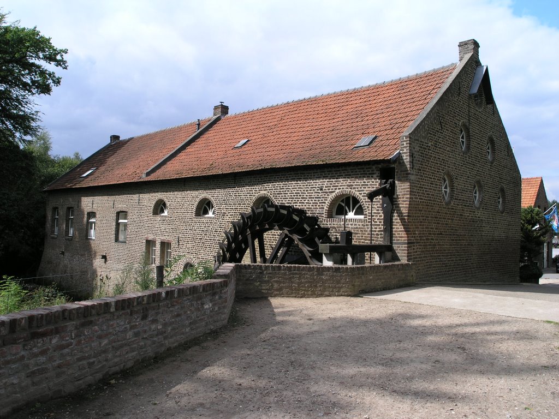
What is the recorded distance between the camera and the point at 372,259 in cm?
1183

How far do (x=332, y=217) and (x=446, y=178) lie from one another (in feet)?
12.5

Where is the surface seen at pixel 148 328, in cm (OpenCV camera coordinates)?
(-159, 144, 529)

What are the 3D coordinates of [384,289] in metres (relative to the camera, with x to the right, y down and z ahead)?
(2.46, 1.89, 10.24)

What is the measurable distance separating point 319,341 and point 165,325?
2096mm

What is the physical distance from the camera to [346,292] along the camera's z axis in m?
9.34

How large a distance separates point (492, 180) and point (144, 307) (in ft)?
48.1

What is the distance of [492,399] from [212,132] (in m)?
18.5

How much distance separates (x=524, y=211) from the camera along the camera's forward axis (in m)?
22.0

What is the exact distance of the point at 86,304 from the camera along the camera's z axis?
4465mm

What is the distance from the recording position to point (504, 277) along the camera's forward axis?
1662 centimetres

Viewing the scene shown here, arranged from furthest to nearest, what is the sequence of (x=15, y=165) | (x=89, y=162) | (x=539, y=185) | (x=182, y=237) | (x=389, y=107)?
(x=539, y=185), (x=89, y=162), (x=15, y=165), (x=182, y=237), (x=389, y=107)

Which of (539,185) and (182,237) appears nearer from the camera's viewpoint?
(182,237)

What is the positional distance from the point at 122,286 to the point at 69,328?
3.92 m

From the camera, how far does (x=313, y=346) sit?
5797 millimetres

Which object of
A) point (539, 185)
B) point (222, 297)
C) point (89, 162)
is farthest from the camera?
point (539, 185)

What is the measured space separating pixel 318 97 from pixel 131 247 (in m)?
10.6

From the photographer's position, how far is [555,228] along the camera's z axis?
90.9ft

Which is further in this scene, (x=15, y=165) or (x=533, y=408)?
(x=15, y=165)

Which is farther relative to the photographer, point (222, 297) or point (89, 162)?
point (89, 162)

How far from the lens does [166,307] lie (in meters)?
5.59

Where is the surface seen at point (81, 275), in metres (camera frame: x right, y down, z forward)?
(-10.30, 3.44, 22.62)

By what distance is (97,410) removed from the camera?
13.1 ft
